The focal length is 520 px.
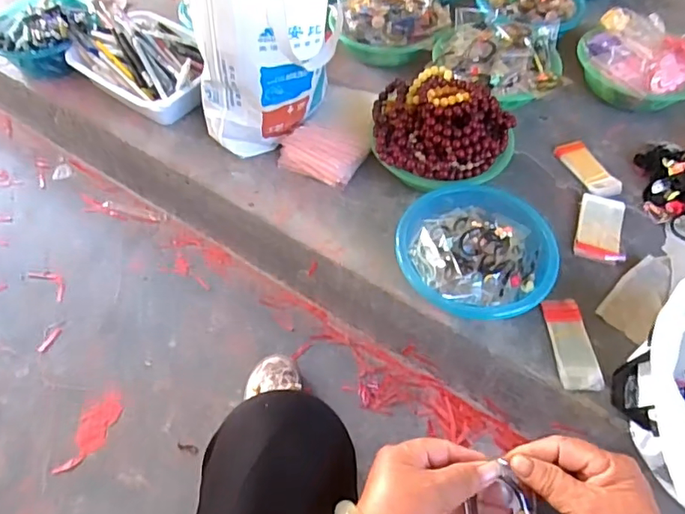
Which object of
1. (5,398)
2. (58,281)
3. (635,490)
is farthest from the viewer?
(58,281)

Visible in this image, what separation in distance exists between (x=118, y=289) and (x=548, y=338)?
772mm

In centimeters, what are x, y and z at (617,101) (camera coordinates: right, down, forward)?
(53.5, -30.2, 101.4)

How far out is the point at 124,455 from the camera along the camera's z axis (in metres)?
0.829

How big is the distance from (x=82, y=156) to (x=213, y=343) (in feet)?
1.882

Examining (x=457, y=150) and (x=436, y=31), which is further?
(x=436, y=31)

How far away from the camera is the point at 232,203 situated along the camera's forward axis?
884 mm

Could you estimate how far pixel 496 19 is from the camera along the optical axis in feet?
3.467

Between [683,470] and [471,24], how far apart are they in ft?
2.802

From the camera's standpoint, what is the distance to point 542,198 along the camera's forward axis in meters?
0.915

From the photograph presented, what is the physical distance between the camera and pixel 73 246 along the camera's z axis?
41.93 inches

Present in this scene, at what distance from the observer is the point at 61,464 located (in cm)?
81.4

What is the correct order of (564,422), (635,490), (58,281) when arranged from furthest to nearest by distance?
(58,281)
(564,422)
(635,490)

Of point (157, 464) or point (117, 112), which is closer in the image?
point (157, 464)

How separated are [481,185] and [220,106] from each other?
0.460 metres

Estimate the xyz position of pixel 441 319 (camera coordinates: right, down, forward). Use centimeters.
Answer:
(14.6, 9.2, 76.6)

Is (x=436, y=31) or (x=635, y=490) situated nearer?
(x=635, y=490)

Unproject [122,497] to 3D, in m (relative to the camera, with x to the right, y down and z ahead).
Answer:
(-0.334, 0.365, 0.792)

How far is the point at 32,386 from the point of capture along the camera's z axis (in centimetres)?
88.6

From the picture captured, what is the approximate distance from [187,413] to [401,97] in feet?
2.089

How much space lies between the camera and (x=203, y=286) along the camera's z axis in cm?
101.9

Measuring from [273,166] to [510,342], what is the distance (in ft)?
1.641

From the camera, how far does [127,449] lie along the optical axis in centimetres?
83.4
